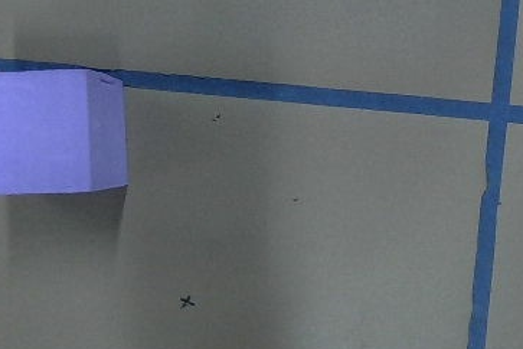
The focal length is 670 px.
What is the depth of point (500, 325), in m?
0.381
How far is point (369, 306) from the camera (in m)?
0.383
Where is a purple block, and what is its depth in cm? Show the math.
Location: (48, 129)
Edge pixels: (44, 71), (49, 192)
Size in pixels = √((49 - 44)² + (192 - 71)²) = 121 px
True size ≈ 5.9 cm
Distance from the camera = focal length · true size / size in pixels = 670 · 5.9 / 121 = 32.7 cm
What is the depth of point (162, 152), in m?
0.384
